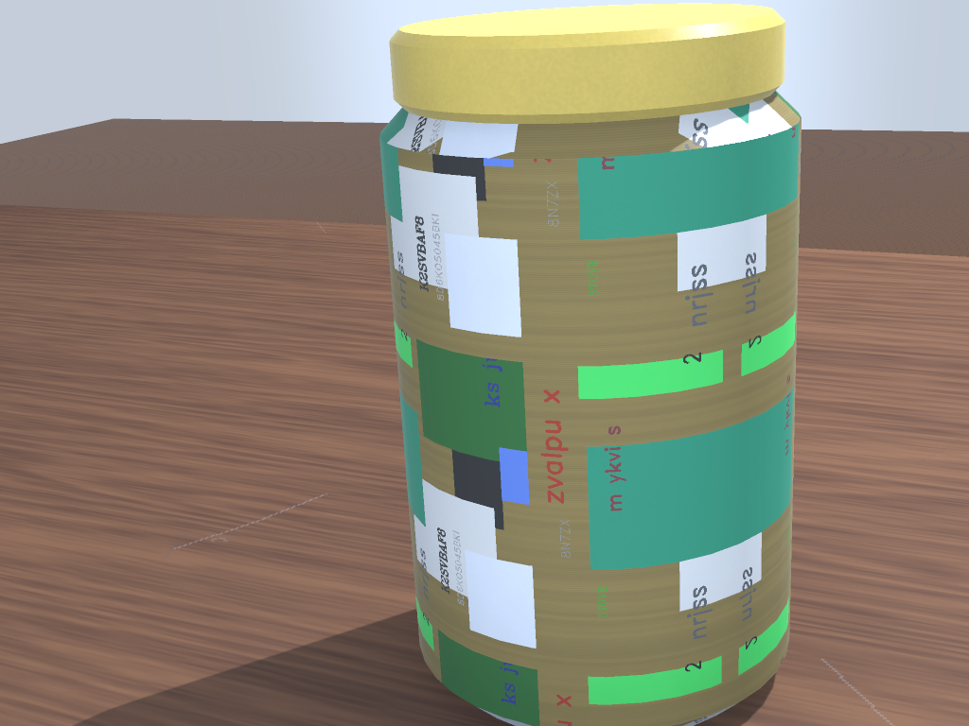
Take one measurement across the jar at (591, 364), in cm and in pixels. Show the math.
Real span: about 7.8 cm
Edge pixels: (397, 364), (795, 364)
Apparent span = 795 - 397 = 398 px
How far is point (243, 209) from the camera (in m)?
4.045
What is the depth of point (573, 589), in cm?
24.6
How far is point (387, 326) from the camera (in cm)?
54.7
